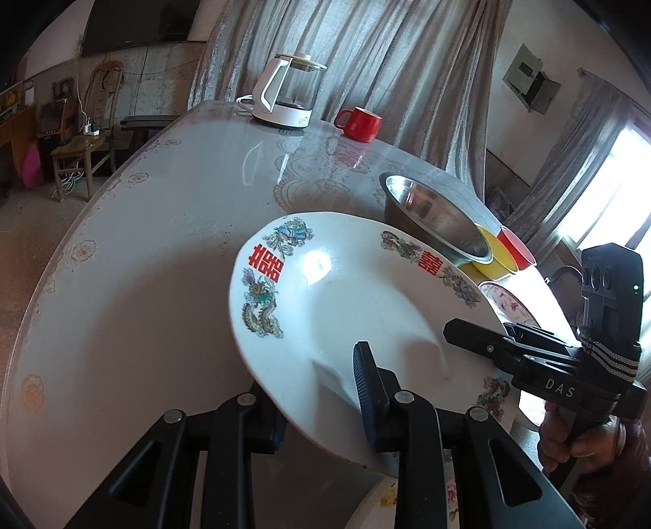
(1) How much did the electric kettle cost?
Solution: I can't tell the kettle's price from a photo.
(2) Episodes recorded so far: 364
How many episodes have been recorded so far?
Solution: 364 episodes
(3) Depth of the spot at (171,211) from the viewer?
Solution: 19.3 cm
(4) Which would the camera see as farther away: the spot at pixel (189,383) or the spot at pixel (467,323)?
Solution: the spot at pixel (467,323)
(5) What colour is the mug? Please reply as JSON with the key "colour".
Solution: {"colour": "red"}
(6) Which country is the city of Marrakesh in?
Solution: Marrakesh is in Morocco.
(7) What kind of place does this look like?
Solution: It looks like a room in a home, with a large glossy table and curtains.
